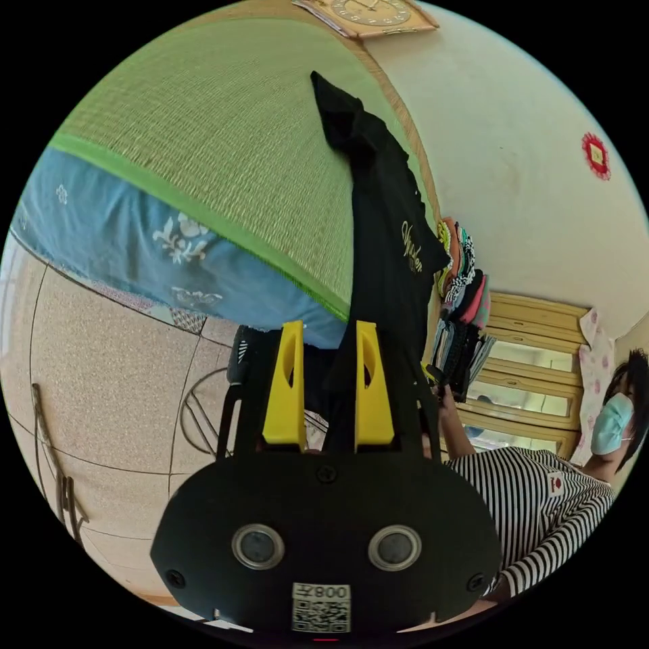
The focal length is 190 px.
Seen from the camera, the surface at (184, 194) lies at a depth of 3 inches.
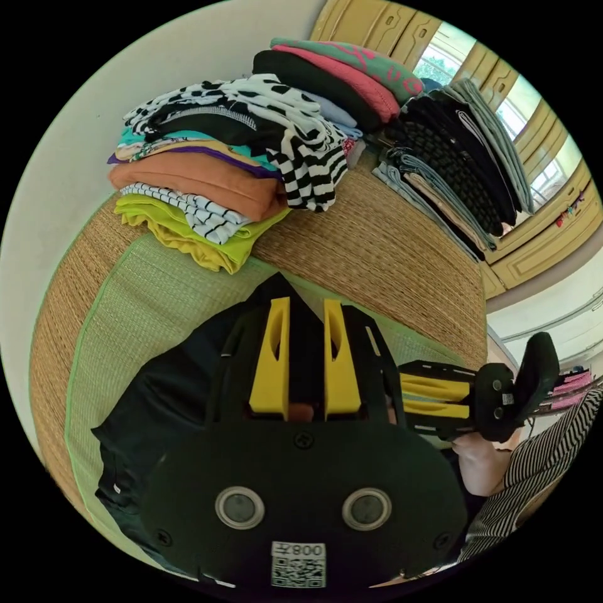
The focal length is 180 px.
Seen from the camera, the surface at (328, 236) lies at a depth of 11 inches.
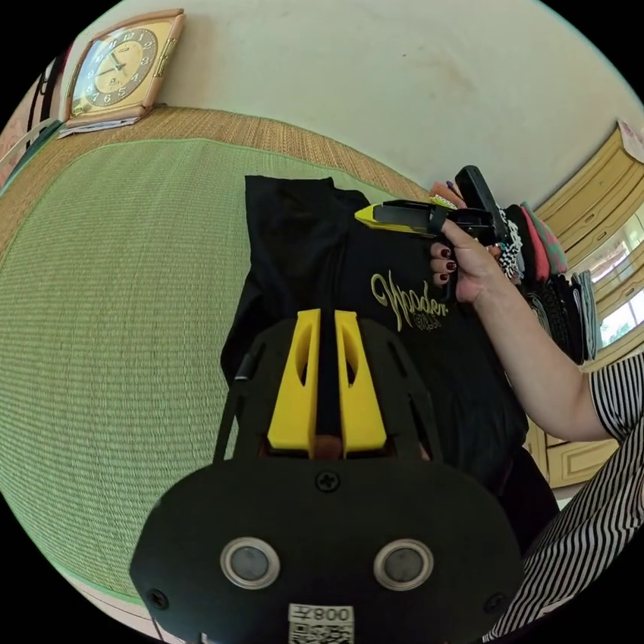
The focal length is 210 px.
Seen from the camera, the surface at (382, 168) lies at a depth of 25 inches.
